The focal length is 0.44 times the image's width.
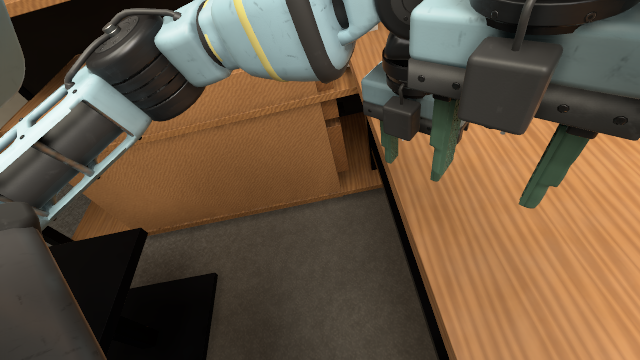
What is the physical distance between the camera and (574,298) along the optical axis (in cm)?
38.8

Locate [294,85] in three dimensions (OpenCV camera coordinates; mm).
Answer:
(-90, -334, 1024)

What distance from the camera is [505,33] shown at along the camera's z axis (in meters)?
0.131

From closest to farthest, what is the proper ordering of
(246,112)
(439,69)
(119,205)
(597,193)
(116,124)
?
(439,69), (116,124), (597,193), (246,112), (119,205)

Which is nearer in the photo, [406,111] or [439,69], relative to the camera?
[439,69]

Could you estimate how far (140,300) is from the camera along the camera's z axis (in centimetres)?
134.2

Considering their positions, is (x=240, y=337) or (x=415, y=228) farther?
(x=240, y=337)

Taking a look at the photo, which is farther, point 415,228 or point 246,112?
point 246,112

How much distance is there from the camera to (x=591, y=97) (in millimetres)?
127

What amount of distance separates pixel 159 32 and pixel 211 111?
0.813m

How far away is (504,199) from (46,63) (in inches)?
80.38

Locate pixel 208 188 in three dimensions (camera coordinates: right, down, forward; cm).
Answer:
(-53.0, 4.0, 138.0)

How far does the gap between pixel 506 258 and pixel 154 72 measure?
0.530 m

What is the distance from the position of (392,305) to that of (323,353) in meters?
0.317

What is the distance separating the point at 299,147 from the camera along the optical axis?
1243 mm

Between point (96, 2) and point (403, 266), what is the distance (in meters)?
1.773

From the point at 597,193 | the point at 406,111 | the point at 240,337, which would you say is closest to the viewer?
the point at 406,111

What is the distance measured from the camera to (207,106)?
105.3 cm

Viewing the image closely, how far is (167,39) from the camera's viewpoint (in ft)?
0.949

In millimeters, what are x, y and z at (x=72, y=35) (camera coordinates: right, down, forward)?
(-1174, -685, 1376)

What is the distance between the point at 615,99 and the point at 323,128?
1077mm

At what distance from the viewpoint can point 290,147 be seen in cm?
123.9

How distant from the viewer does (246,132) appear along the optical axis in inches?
45.55
